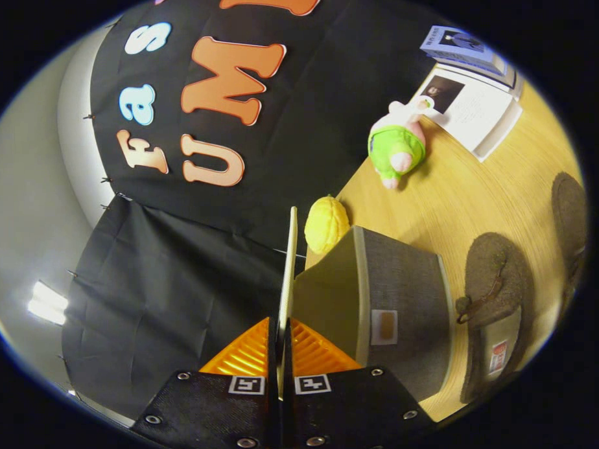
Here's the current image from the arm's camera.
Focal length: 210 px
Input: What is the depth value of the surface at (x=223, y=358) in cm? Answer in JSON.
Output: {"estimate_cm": 8.2}
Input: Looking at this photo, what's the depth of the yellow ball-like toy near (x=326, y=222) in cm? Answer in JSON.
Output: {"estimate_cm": 55.6}
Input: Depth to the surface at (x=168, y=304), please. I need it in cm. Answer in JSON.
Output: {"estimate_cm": 83.8}
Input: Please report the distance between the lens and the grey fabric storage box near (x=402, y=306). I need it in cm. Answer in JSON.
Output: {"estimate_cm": 18.1}
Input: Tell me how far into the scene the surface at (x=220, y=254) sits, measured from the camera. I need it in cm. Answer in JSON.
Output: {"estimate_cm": 104.0}
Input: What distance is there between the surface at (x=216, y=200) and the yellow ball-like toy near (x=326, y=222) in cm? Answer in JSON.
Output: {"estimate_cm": 64.7}
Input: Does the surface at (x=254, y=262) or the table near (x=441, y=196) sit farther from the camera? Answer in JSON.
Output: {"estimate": "surface at (x=254, y=262)"}
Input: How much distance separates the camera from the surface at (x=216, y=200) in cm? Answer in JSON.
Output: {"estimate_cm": 97.5}
